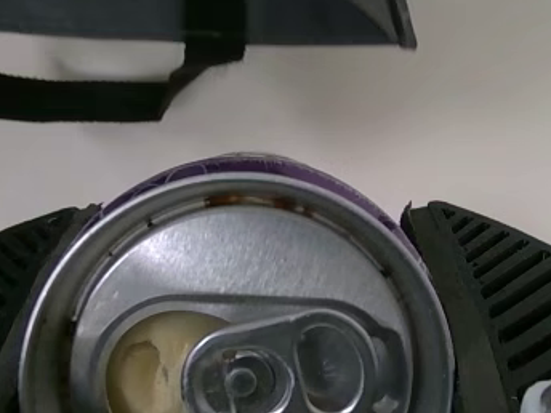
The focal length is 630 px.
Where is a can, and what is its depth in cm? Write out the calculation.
Location: (239, 359)
Edge pixels: (21, 360), (452, 360)
Size in pixels = 452 - 21 = 431 px
Physical size ~ 5.5 cm
Distance from the camera = focal length * physical size / size in pixels = 630 * 5.5 / 431 = 8.0 cm
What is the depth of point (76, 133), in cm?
36.6
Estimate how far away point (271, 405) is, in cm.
8.0
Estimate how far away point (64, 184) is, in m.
0.361
